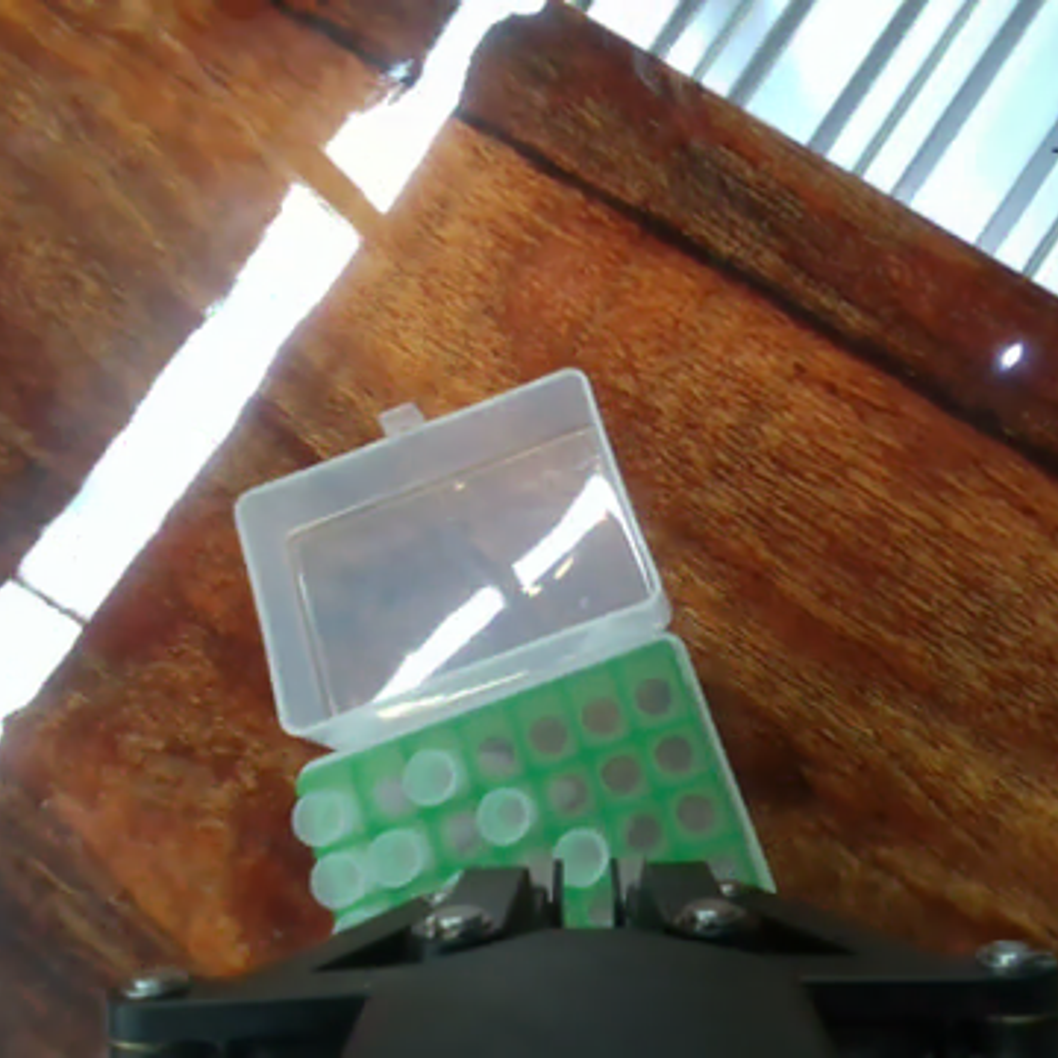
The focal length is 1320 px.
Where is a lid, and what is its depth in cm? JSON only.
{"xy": [454, 574], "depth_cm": 54.3}
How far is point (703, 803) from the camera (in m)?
0.395
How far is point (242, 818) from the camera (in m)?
0.552
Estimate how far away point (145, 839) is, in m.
0.557
